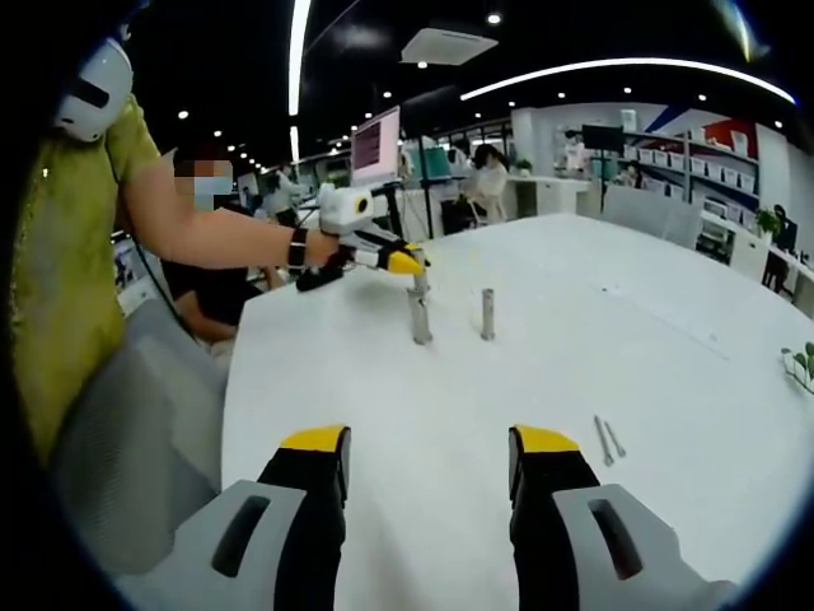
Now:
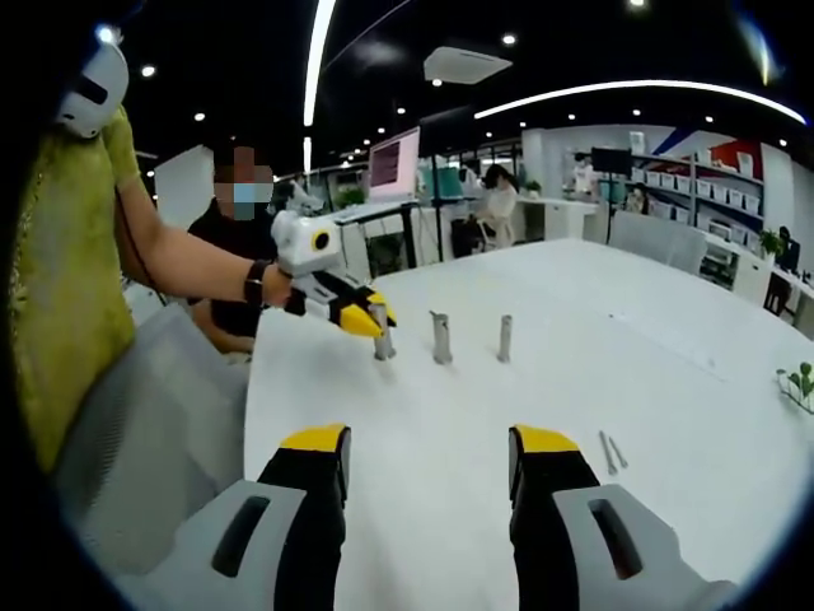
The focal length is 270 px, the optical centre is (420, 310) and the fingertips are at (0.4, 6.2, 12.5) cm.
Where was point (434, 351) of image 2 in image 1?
[413, 331]
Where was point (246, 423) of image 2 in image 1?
[224, 414]
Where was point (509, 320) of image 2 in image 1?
[490, 293]
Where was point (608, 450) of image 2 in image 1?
[604, 437]
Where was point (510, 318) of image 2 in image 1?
[492, 292]
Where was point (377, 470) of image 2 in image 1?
[374, 457]
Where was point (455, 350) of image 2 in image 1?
[439, 329]
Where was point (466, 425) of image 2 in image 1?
[448, 409]
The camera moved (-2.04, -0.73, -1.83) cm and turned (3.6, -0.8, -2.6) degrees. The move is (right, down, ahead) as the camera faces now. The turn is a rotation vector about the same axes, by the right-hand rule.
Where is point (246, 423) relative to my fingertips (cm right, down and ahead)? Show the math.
Same point in image 1: (224, 414)
Lens distortion: too large to triangulate
Depth by eye ≈ 25.6 cm
Right of the camera ≈ -21.3 cm
Down from the camera ≈ 13.7 cm
From the fingertips = (right, down, depth) - fingertips = (-21.3, 13.7, 25.6) - (0.4, 6.2, 12.5) = (-21.7, 7.5, 13.1) cm
Between the fingers? no
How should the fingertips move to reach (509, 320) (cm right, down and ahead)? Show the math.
Same point in image 1: (490, 293)
Lens distortion: too large to triangulate
Depth by eye ≈ 31.2 cm
Right of the camera ≈ 10.6 cm
Down from the camera ≈ 1.2 cm
From the fingertips = (right, down, depth) - fingertips = (10.6, 1.2, 31.2) - (0.4, 6.2, 12.5) = (10.2, -5.0, 18.7) cm
Between the fingers? no
